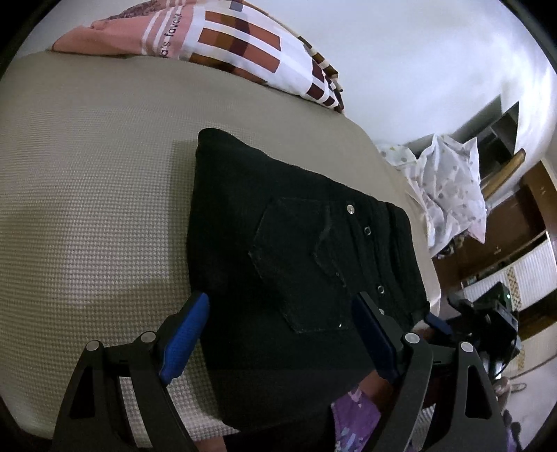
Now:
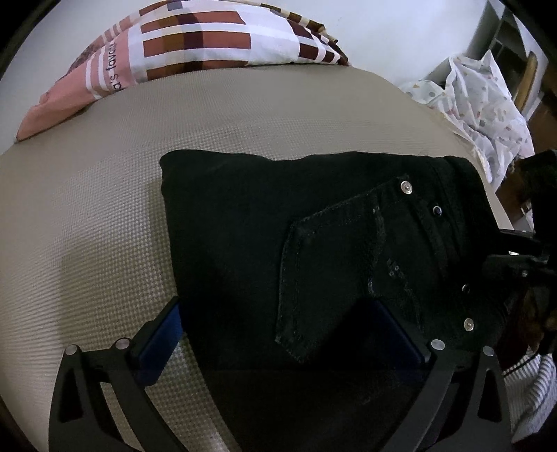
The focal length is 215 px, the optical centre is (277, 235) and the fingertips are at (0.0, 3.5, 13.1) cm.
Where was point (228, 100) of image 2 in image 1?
[244, 108]
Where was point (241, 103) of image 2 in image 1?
[253, 114]
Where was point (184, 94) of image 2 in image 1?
[213, 88]
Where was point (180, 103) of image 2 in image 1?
[209, 94]
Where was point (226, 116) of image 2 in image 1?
[240, 120]
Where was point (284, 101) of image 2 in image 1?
[283, 126]
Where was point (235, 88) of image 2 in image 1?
[250, 99]
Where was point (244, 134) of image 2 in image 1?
[250, 139]
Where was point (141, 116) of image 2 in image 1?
[177, 89]
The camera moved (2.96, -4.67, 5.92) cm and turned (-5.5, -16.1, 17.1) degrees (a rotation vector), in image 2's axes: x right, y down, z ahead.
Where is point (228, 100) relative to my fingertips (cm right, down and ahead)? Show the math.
Same point in image 1: (244, 108)
Lens distortion: too large to triangulate
Estimated depth ~ 22.4 cm
Right of the camera ~ -6.2 cm
Down from the camera ~ -16.8 cm
Offset = (right, down, depth) - fingertips = (-6.2, -16.8, 22.4) - (0.0, 3.5, 13.1) = (-6.2, -20.3, 9.3) cm
Between the fingers? no
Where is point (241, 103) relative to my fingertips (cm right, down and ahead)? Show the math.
Same point in image 1: (253, 114)
Lens distortion: too large to triangulate
Estimated depth ~ 22.5 cm
Right of the camera ~ -4.4 cm
Down from the camera ~ -16.2 cm
Offset = (right, down, depth) - fingertips = (-4.4, -16.2, 22.5) - (0.0, 3.5, 13.1) = (-4.4, -19.7, 9.4) cm
Between the fingers? no
